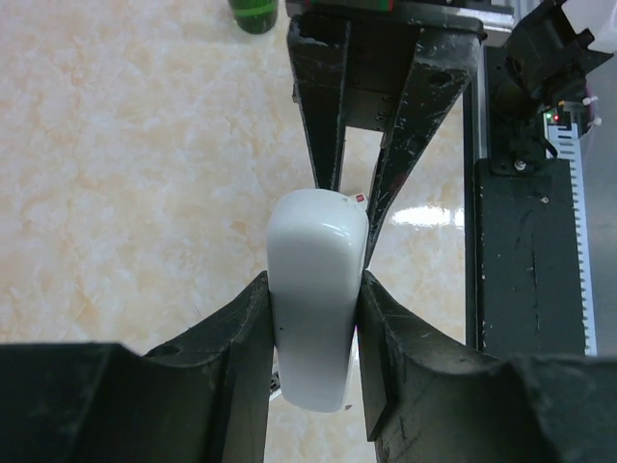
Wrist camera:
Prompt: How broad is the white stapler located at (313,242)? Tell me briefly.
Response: Around 1.1 inches across.

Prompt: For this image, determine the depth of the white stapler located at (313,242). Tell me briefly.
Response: 4.0 inches.

